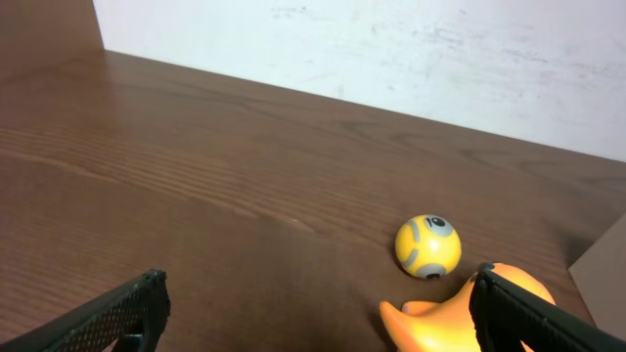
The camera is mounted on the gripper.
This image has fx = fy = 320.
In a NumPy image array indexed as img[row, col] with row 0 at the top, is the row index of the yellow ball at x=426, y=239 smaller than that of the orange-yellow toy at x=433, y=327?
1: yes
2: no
1
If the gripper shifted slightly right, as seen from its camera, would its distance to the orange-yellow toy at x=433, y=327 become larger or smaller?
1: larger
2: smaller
2
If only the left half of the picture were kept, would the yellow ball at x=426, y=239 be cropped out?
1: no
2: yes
2
